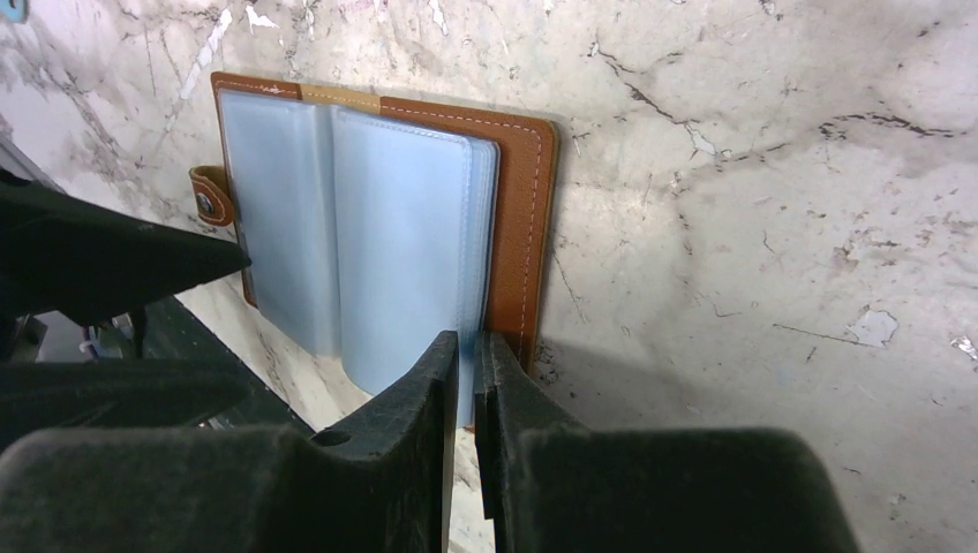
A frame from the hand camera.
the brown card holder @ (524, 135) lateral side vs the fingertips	right
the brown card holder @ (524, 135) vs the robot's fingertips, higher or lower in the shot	higher
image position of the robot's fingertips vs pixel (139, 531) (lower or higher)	higher
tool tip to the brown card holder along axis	0.027 metres
